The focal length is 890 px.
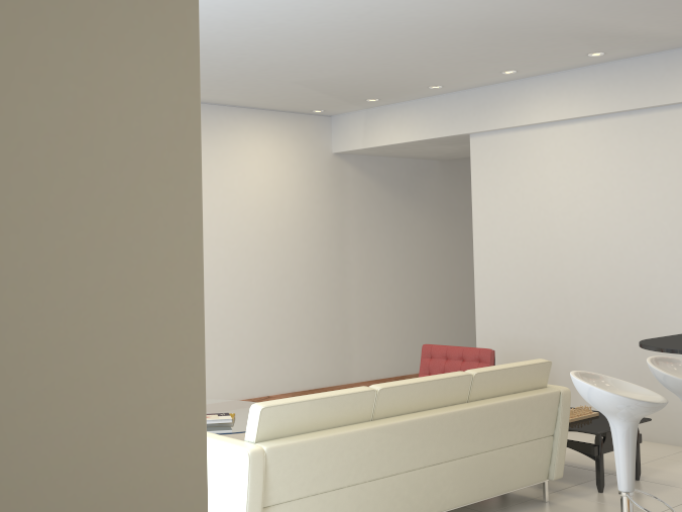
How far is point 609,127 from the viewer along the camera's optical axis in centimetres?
785

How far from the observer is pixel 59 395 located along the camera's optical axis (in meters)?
1.86

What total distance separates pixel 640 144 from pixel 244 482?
16.4ft

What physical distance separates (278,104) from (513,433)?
499cm

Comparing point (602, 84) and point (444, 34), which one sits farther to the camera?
point (602, 84)

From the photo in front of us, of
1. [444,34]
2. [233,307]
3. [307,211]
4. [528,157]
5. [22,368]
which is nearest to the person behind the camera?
[22,368]

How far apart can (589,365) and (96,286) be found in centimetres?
678

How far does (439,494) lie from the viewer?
16.8 feet

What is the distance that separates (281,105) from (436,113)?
163cm

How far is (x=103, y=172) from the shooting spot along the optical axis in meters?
1.94

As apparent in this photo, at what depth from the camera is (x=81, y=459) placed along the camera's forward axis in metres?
1.90

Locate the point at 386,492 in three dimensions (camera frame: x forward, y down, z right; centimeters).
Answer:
(481, 124, 24)

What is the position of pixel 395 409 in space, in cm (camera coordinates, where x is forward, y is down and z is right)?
(489, 82, 29)

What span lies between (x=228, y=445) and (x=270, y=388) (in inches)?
215

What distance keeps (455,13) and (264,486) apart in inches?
133

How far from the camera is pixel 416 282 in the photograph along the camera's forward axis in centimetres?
1125

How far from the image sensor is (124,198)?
1970 mm

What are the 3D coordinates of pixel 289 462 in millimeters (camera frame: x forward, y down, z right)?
(4282, 974, -249)

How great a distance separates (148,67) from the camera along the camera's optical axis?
2016 millimetres

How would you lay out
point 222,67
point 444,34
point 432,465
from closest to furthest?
point 432,465
point 444,34
point 222,67

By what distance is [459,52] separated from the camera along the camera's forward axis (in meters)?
7.12

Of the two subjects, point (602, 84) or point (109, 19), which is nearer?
point (109, 19)

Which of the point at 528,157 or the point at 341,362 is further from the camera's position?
the point at 341,362
